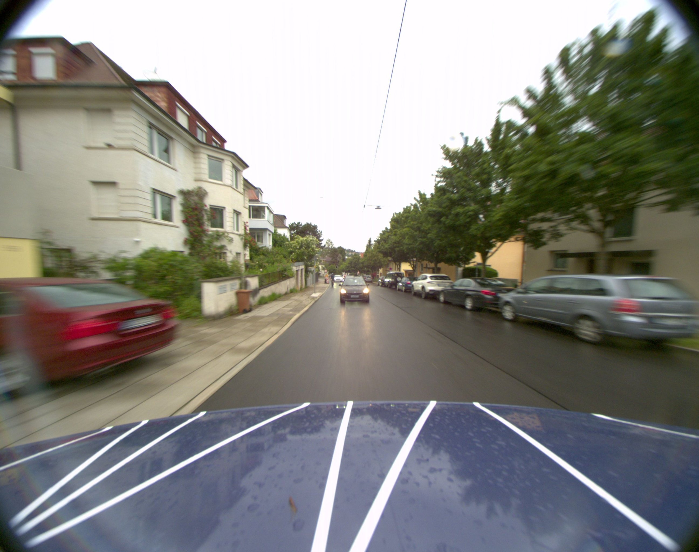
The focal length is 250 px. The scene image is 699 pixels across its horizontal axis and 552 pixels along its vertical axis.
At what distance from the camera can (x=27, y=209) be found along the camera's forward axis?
5956 millimetres

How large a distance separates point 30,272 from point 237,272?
20.2ft

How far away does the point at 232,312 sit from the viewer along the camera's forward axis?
926 centimetres

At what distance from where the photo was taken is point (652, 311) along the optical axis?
4.81 m

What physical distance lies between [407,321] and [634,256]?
9222mm

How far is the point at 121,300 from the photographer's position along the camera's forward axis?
4158 mm

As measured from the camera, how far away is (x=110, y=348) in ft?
10.5

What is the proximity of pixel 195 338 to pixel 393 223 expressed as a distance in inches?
1255

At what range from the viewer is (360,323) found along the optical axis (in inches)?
335

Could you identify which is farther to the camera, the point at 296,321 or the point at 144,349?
the point at 296,321

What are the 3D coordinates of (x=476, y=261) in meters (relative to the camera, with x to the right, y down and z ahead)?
(13.15, -1.75, 25.64)

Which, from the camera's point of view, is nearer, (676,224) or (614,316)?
(614,316)

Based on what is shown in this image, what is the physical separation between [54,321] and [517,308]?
33.4ft

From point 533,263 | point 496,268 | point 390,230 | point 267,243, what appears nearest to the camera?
point 533,263

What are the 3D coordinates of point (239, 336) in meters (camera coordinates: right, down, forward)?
(-3.05, 1.58, 6.71)

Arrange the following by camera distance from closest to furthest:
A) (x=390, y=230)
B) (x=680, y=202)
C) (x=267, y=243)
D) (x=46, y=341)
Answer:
(x=46, y=341) → (x=680, y=202) → (x=267, y=243) → (x=390, y=230)

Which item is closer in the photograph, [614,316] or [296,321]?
[614,316]

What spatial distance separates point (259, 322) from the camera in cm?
856

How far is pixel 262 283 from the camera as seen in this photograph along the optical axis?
43.5 ft

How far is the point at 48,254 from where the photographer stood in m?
8.32

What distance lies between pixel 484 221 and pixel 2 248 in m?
17.4

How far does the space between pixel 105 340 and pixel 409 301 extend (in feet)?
46.0

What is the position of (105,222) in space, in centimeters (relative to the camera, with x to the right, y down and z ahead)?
(-1076, -248, 1077)
